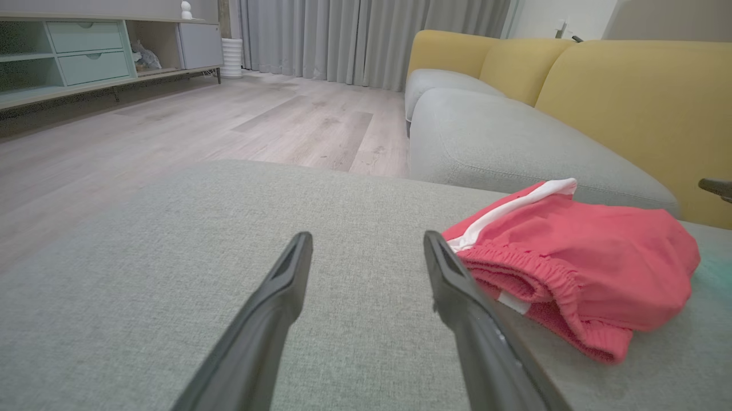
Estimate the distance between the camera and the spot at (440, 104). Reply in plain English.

The z-distance from the camera to the spot at (440, 104) is 107.9 cm.

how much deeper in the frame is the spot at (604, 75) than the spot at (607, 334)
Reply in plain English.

From the viewpoint, the spot at (604, 75) is farther than the spot at (607, 334) by approximately 79.6 cm.

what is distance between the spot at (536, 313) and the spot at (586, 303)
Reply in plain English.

The spot at (536, 313) and the spot at (586, 303) sit about 3.1 cm from each other.

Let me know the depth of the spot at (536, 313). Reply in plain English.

The camera sees the spot at (536, 313) at a depth of 18.5 cm.

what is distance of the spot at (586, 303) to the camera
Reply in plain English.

Seen from the camera, the spot at (586, 303) lies at a depth of 16.5 cm.

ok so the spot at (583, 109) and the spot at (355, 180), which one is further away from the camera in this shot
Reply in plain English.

Of the spot at (583, 109) and the spot at (355, 180), the more distant from the viewpoint is the spot at (583, 109).

